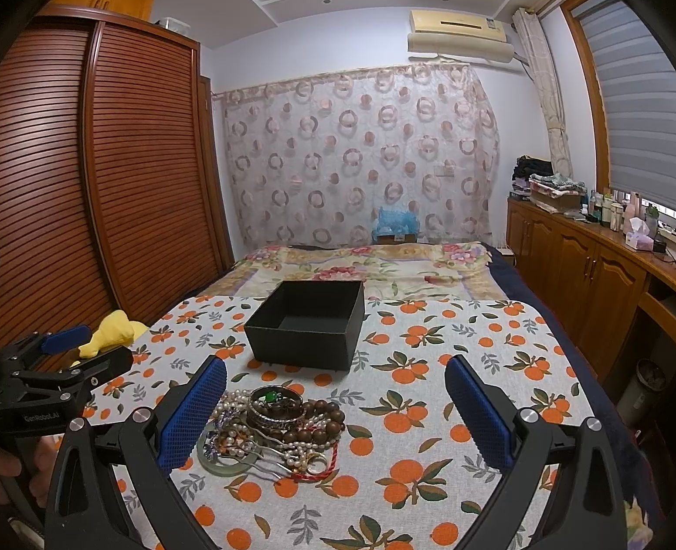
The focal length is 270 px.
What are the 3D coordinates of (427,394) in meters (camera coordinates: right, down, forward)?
(0.095, 0.125, 0.253)

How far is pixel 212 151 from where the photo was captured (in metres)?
1.965

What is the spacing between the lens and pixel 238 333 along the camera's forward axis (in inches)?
15.55

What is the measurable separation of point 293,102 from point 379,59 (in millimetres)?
811

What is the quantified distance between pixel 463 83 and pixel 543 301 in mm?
1750

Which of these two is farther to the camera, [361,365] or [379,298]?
[379,298]

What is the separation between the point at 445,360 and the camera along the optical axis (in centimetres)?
29.4

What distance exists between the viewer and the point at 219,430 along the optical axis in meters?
0.212

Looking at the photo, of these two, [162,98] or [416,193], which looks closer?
[162,98]

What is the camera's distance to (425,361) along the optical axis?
0.980 feet

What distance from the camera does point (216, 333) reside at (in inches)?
15.63

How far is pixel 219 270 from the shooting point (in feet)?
4.746

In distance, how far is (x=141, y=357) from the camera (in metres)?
0.341

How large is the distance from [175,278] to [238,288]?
312mm

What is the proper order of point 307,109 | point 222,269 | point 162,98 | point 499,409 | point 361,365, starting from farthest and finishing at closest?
point 307,109 > point 222,269 > point 162,98 > point 361,365 > point 499,409

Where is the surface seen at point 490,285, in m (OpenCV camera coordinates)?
(0.657, 0.039, 1.025)

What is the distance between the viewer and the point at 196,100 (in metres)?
1.085

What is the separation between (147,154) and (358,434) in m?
1.238

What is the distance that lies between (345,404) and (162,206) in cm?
116.0

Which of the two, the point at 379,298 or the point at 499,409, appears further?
the point at 379,298

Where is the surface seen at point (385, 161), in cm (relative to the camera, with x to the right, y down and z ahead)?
(37.9, -91.0, 199.1)

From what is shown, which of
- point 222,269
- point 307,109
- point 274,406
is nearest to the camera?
point 274,406

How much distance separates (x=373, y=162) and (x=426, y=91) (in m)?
0.765
